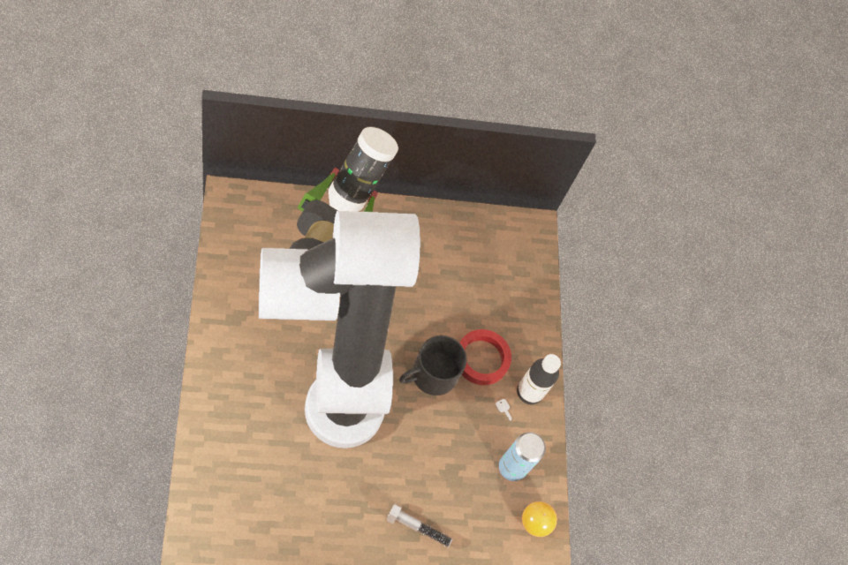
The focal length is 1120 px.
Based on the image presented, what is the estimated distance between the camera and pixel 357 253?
160.5cm

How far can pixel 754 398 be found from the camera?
3.15m

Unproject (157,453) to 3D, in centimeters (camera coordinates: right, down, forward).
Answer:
(-66.7, 42.8, 279.8)

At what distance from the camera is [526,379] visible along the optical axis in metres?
2.03

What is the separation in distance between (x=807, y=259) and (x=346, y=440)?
1955 mm

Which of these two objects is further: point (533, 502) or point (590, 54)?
point (590, 54)

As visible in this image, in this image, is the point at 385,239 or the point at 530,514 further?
the point at 530,514

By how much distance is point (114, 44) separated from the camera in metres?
3.29

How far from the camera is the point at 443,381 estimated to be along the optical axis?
6.551ft

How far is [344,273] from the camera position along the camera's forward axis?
1618 mm

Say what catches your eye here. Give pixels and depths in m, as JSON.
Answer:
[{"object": "can", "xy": [522, 456], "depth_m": 1.901}, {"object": "bolt", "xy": [417, 525], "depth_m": 1.929}]

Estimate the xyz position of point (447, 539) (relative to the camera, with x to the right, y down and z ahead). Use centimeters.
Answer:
(4.0, 44.5, 193.0)

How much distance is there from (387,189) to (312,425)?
0.54 meters

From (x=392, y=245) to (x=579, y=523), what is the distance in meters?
1.53

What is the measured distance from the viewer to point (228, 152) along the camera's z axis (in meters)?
2.14

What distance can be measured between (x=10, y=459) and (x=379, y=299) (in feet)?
4.81

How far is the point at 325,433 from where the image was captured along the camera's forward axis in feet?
6.43

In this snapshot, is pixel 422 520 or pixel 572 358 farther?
pixel 572 358
